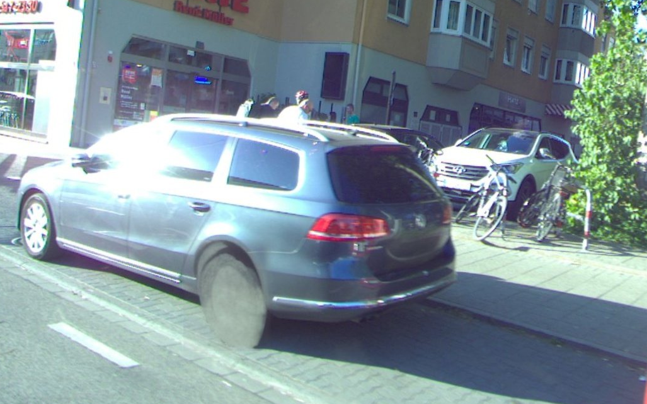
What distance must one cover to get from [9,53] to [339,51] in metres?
10.1

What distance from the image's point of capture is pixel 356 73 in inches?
723

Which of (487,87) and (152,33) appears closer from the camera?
(152,33)

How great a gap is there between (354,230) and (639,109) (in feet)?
26.9

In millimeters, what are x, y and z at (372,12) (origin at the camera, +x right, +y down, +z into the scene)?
(1489, -5573, 18566)

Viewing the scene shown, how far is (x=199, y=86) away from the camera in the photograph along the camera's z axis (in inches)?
878

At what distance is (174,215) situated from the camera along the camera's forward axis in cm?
483

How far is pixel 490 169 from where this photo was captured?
1024 cm

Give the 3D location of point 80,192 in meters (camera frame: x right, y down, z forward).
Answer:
(-2.09, -0.09, 5.70)

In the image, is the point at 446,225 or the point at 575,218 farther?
the point at 575,218

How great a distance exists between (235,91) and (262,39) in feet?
8.10

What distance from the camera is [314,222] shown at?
4174 mm

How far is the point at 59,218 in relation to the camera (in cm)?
595

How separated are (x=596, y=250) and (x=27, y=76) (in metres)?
14.9

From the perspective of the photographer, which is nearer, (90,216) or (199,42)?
(90,216)

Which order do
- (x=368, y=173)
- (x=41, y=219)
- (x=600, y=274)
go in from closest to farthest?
(x=368, y=173)
(x=41, y=219)
(x=600, y=274)

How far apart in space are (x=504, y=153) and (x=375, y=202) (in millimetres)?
6703

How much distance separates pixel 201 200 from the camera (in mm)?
4692

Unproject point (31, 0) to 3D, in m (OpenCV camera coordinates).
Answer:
(-7.57, -5.11, 16.86)

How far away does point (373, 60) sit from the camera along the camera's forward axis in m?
19.0

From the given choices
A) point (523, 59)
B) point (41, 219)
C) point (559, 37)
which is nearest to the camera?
point (41, 219)

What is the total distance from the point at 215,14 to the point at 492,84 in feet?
41.3

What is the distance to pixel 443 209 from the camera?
473cm
